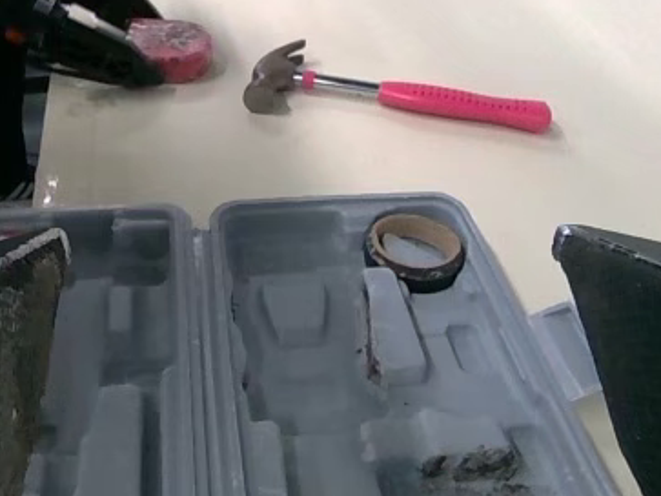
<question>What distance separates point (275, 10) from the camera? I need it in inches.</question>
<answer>~20.9 inches</answer>
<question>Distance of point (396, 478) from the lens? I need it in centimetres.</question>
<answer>~24.3 centimetres</answer>
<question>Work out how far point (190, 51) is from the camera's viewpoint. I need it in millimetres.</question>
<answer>~437 millimetres</answer>
